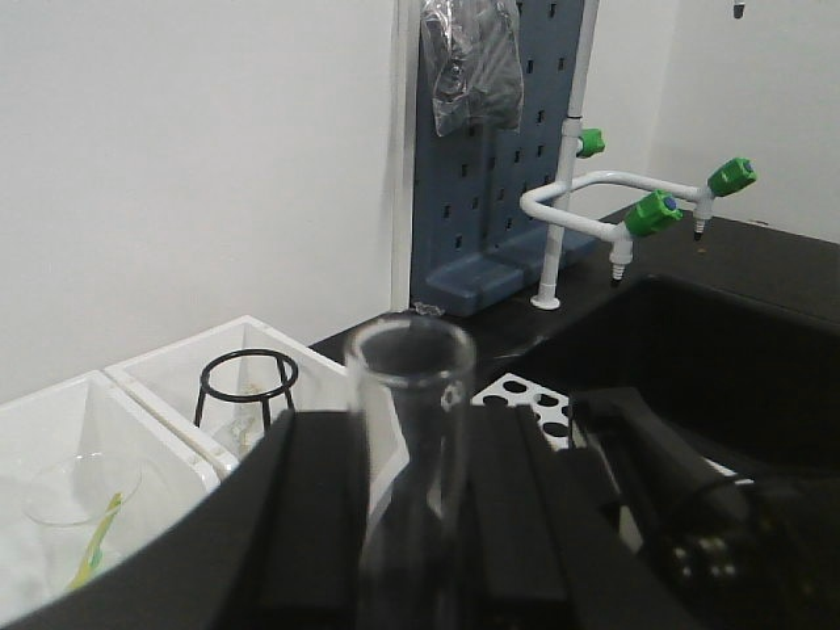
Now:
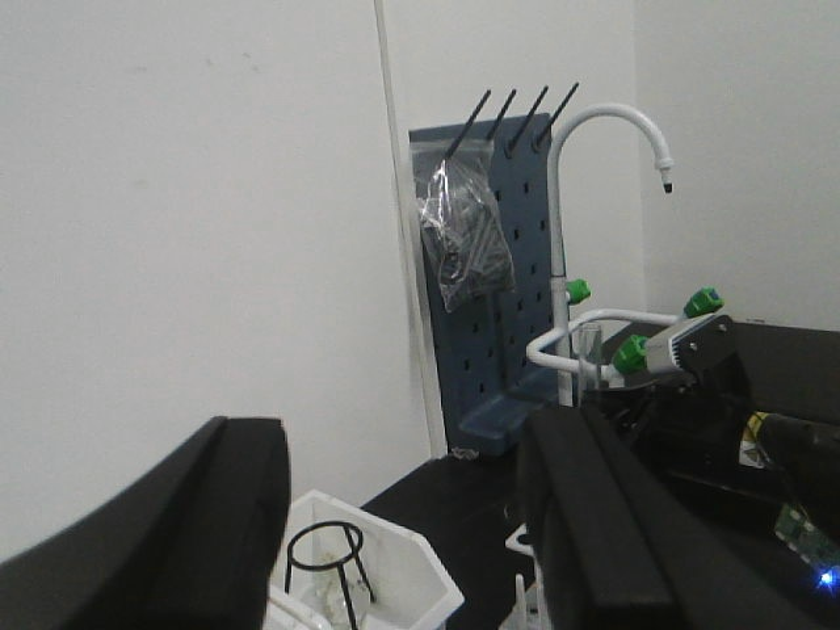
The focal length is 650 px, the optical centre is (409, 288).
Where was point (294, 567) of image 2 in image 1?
[209, 396]
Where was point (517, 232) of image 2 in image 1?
[532, 65]
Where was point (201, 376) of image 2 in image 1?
[113, 148]
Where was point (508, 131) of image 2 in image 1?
out of view
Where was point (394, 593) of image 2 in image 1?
hidden
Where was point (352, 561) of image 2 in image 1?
[281, 396]
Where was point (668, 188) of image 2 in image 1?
[739, 14]
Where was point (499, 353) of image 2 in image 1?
[485, 206]
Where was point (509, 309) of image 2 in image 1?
[506, 156]
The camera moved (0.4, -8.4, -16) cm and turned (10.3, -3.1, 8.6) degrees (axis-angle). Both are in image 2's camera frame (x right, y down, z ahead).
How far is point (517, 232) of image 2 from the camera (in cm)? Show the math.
Same point in image 1: (532, 65)
Lens distortion: small
Without the rotation = (532, 65) rotated by (-10.3, 3.1, -8.6) degrees = (537, 170)
Parallax in y = 170 − 232 = -62 px
Pixels from centre = 170 − 288 = -118 px
Depth = (focal length × move down − pixels from centre × move ahead) ÷ parallax = (650 × (-8.4) − (-118) × (-16)) ÷ (-62) = (-5460 − 1888) ÷ (-62) = -7348 ÷ (-62) = 118.5 cm
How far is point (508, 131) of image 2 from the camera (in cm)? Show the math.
Same point in image 1: out of view, so can't triangulate
Depth ≈ 114.8 cm
